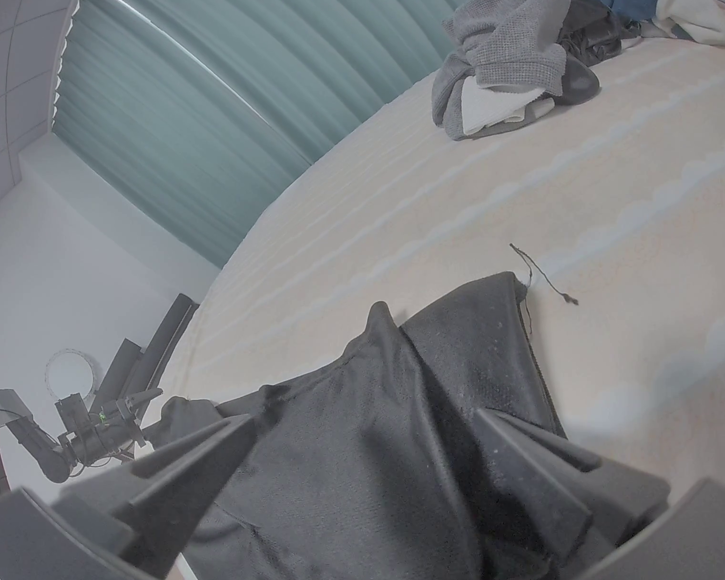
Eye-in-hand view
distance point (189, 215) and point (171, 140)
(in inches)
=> Close to 26.6 in.
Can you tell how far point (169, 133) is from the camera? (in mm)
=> Somewhere near 1355 mm.
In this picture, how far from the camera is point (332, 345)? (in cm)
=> I'd estimate 20.0 cm.
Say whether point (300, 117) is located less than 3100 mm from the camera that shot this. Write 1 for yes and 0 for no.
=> 1
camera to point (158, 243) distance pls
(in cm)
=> 190.0 cm, roughly.
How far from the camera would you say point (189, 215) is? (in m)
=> The camera is 1.865 m from point (189, 215).
